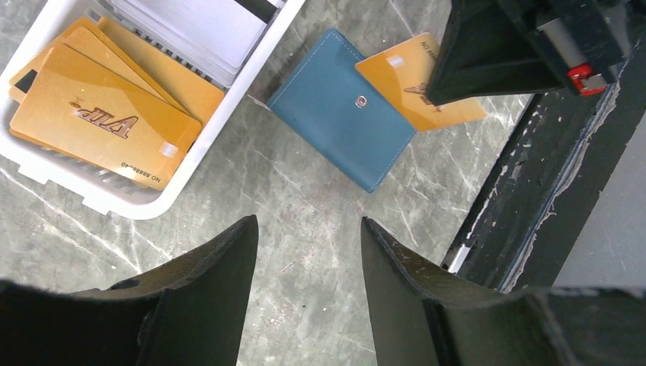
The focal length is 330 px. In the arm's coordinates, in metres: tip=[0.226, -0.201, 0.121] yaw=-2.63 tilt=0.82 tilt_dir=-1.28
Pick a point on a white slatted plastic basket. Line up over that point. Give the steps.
White slatted plastic basket: pixel (114, 204)
Where the gripper would land: (282, 194)
Error right in the picture: about -0.105 m
Error up in the picture: about 0.001 m
Picture right, in the arm's axes = (cos(yaw), sin(yaw)) = (cos(-2.63), sin(-2.63)) = (-0.872, -0.490)
Picture up, in the arm's axes = (-sin(yaw), cos(yaw)) = (0.490, -0.872)
Move = error right * picture right + error up * picture up = -0.105 * (-0.872, -0.490) + 0.001 * (0.490, -0.872) = (0.092, 0.051) m
Goal = tip + move = (0.226, -0.201) + (0.092, 0.051) = (0.318, -0.150) m
Distance to move = sqrt(0.092^2 + 0.051^2) = 0.105 m
Lined up before the move (within 0.02 m)? 0.105 >= 0.02, so no
